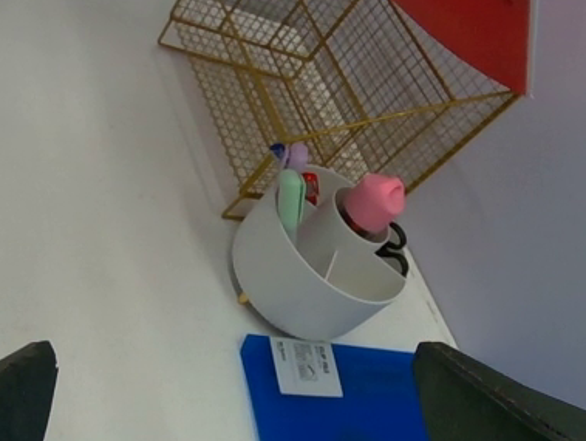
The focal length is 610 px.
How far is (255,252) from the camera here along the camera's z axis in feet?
1.708

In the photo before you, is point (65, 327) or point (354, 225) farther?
point (354, 225)

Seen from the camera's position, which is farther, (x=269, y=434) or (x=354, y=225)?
(x=354, y=225)

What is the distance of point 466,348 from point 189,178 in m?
0.369

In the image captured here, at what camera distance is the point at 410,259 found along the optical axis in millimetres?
765

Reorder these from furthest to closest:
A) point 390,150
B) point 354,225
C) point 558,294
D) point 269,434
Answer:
1. point 390,150
2. point 558,294
3. point 354,225
4. point 269,434

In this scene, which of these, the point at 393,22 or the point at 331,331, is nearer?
the point at 331,331

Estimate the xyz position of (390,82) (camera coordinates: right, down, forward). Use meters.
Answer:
(0.124, -0.177, 0.817)

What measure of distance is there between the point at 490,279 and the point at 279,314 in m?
0.285

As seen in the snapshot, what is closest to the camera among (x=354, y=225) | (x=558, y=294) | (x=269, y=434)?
(x=269, y=434)

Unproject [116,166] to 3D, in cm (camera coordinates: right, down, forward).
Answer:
(-16.4, -5.0, 56.0)

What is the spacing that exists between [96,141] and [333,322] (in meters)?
0.275

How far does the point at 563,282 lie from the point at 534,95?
20.0 cm

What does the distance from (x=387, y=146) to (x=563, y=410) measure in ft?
2.370

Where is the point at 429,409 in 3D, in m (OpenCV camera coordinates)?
(0.031, 0.044, 0.140)

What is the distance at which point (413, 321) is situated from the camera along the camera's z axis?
2.268 feet

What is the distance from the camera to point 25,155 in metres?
0.502

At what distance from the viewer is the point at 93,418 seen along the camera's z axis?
39.8 centimetres

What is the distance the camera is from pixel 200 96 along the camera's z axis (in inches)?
27.94

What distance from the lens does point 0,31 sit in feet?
1.892

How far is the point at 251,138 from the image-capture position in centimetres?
71.5

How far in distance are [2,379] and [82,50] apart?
58.7 cm

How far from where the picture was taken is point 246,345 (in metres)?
0.512
